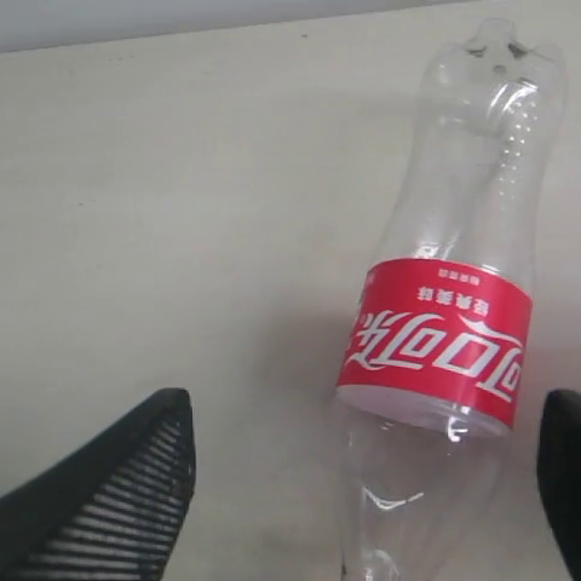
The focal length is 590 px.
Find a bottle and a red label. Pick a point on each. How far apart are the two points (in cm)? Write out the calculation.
Bottle: at (430, 374), depth ≈ 18.6 cm
Red label: at (441, 329), depth ≈ 19.2 cm
Gap across the image ≈ 1.4 cm
Depth gap = 19.2 - 18.6 = 0.6 cm
Total distance = √(gap across the image² + depth gap²) = √(1.4² + 0.6²) = 1.5 cm
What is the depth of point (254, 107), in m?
0.334
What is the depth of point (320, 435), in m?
0.246
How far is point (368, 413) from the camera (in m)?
0.245
